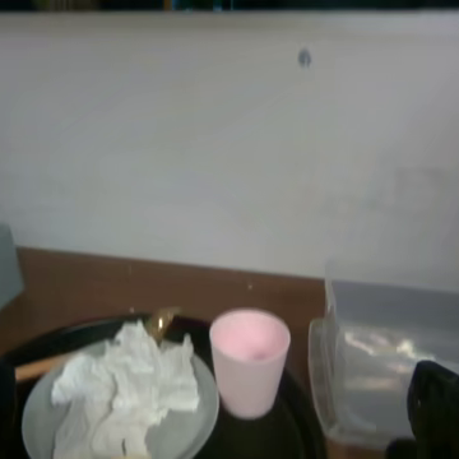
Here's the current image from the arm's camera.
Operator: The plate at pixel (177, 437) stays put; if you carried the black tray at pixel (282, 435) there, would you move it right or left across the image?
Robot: left
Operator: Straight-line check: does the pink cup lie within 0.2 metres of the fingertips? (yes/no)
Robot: no
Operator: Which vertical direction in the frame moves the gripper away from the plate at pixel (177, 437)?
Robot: up
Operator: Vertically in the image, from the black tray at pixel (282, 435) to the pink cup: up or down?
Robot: up
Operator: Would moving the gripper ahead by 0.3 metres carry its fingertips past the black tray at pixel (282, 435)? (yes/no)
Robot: yes
